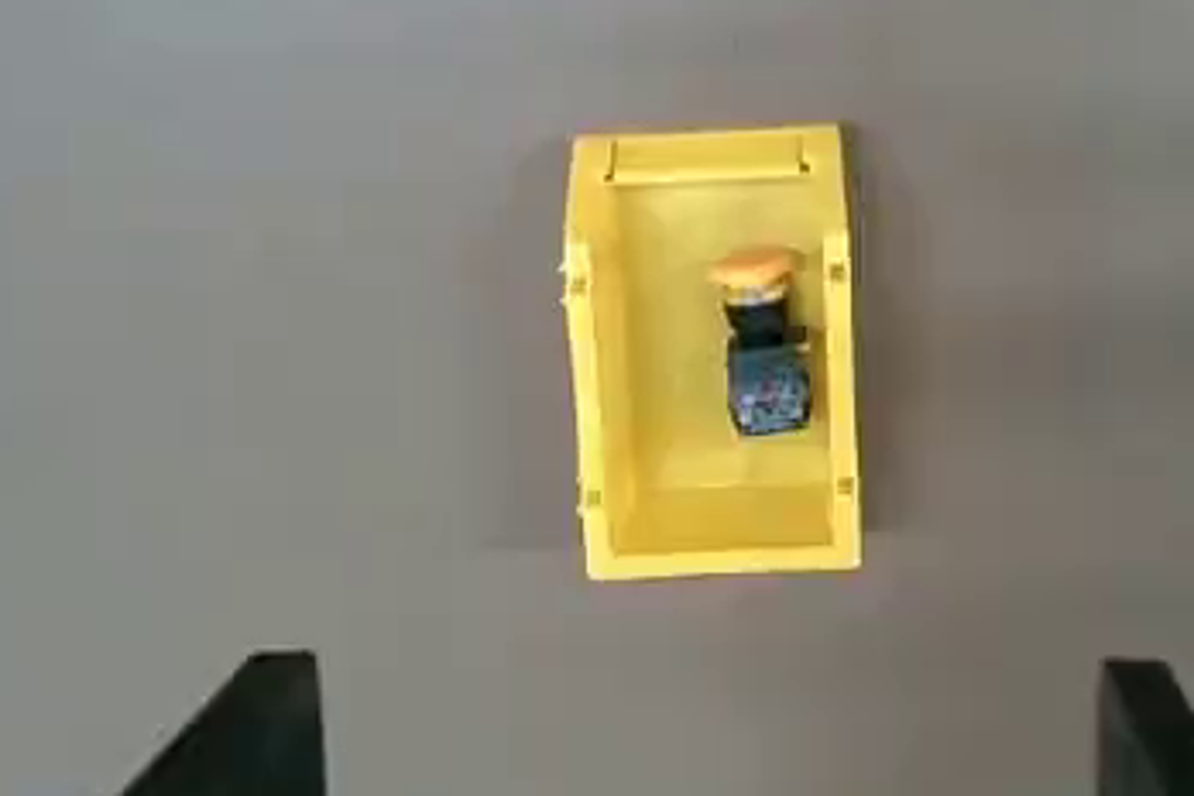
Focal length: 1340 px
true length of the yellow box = 18.6 cm
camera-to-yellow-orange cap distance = 58.7 cm
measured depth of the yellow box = 54.7 cm
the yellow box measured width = 11.7 cm
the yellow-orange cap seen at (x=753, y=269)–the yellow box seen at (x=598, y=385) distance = 8.8 cm
